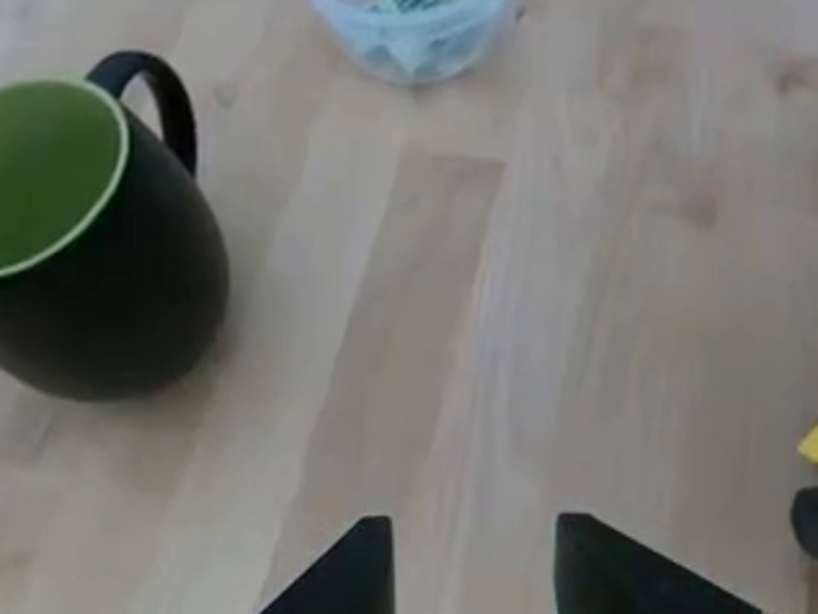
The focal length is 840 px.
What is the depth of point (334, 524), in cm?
31.5
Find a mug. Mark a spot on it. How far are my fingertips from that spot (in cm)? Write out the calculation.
Where the fingertips would meet: at (468, 541), depth ≈ 11.0 cm
Mug: at (42, 192), depth ≈ 30.4 cm
Forward = object depth − fingertip depth = 30.4 − 11.0 = 19.4 cm
Right of the fingertips ≈ -13.8 cm
Down from the fingertips ≈ -9.3 cm
Distance = √(forward² + right² + down²) = √(19.4² + (-13.8)² + (-9.3)²) = 25.6 cm
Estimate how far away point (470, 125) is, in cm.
38.8
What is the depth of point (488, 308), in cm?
34.6
